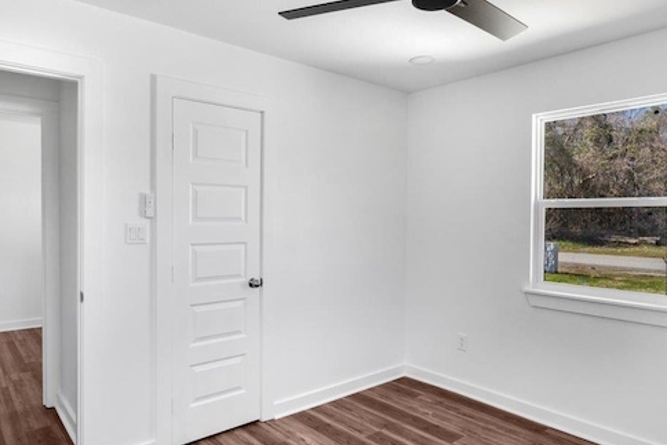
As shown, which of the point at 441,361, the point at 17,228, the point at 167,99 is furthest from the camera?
the point at 17,228

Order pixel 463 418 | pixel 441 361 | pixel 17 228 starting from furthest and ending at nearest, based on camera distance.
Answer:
1. pixel 17 228
2. pixel 441 361
3. pixel 463 418

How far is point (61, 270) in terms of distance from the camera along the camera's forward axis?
3.21 m

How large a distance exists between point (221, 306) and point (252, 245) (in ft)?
1.45

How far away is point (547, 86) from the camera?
126 inches

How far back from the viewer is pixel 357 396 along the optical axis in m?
3.61

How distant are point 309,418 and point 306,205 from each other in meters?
1.47

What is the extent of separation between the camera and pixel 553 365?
3.19 meters

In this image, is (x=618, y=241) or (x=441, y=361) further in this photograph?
(x=441, y=361)

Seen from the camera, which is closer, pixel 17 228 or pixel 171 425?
pixel 171 425

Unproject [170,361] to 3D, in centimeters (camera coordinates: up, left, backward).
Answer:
(-81, 96, -265)

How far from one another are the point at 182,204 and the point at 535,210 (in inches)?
93.7

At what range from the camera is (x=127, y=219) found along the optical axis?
97.4 inches

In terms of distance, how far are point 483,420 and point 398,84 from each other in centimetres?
257

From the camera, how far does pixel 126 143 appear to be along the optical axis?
2465 millimetres

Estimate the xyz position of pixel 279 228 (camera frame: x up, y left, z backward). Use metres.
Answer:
(-0.04, 0.38, -3.17)

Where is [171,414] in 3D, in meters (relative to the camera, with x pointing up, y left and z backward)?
(-1.12, 0.95, -2.65)

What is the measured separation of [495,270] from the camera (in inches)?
137

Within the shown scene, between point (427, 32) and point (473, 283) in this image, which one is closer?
point (427, 32)

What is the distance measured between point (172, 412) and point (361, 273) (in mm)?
1731

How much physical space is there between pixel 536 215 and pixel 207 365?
244cm

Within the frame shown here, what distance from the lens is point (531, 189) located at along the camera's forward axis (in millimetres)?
3312

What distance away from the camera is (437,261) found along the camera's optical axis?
12.6ft
